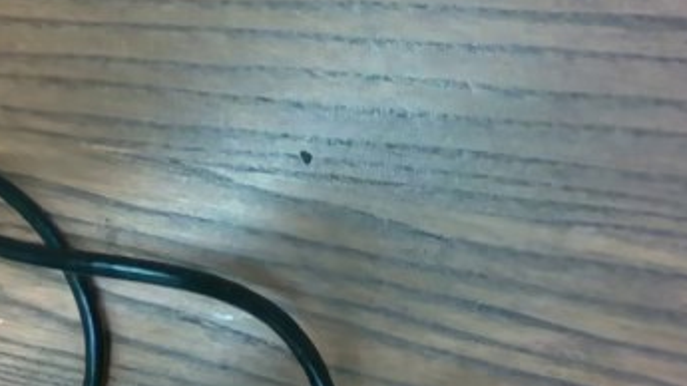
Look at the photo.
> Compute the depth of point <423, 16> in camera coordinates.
16.5 cm
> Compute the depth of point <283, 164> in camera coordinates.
16.0 cm
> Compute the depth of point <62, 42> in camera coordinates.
15.9 cm
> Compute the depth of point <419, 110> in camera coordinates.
16.3 cm
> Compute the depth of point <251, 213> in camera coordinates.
15.8 cm
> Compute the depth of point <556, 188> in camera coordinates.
16.3 cm
